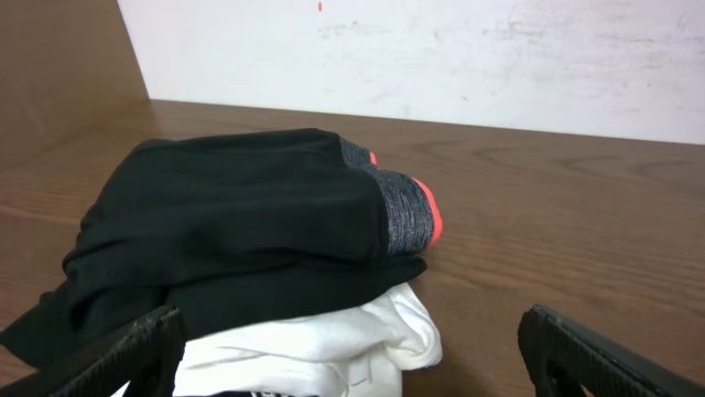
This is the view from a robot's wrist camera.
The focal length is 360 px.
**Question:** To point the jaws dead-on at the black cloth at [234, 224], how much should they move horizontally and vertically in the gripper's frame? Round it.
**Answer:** The gripper should go 7 centimeters left and 3 centimeters down.

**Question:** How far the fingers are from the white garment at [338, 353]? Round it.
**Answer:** approx 12 centimeters

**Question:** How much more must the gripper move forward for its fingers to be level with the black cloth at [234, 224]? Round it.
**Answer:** 10 centimeters or so.

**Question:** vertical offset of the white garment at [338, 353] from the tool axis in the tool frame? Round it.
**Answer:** Move the gripper 9 centimeters down.

